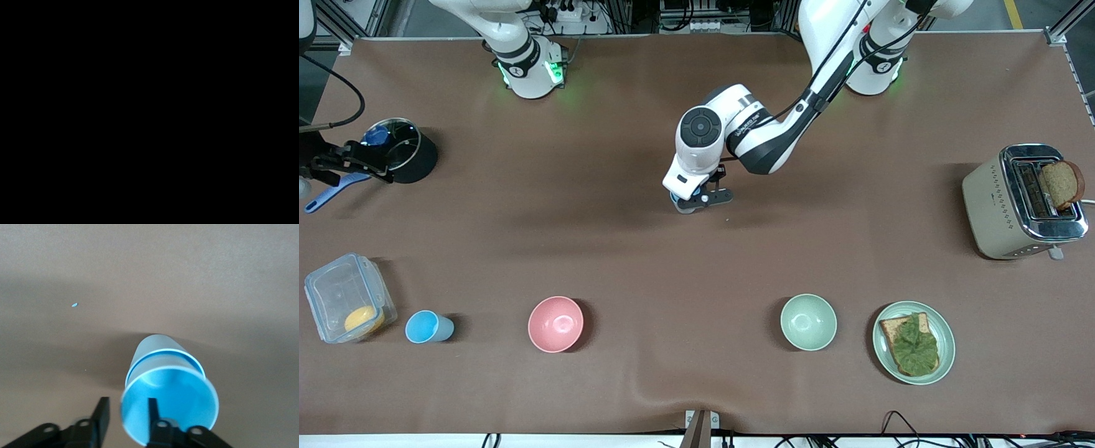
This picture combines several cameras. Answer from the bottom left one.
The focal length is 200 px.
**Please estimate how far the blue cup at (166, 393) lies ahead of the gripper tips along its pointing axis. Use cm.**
About 6.6 cm.

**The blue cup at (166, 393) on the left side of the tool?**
No.

